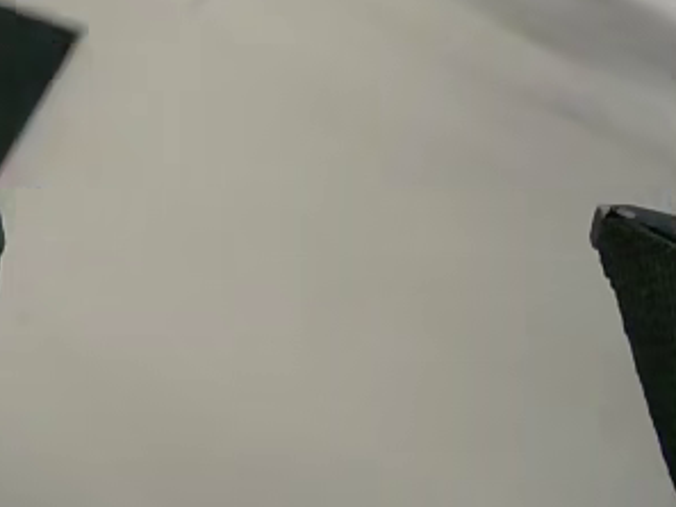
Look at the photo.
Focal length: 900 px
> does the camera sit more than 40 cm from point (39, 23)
no
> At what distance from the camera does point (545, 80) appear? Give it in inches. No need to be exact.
16 in
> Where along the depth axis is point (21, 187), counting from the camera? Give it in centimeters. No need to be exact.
25 cm
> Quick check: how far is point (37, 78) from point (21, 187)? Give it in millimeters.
48 mm
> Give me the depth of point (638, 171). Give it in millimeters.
390 mm
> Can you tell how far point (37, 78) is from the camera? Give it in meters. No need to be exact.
0.28 m
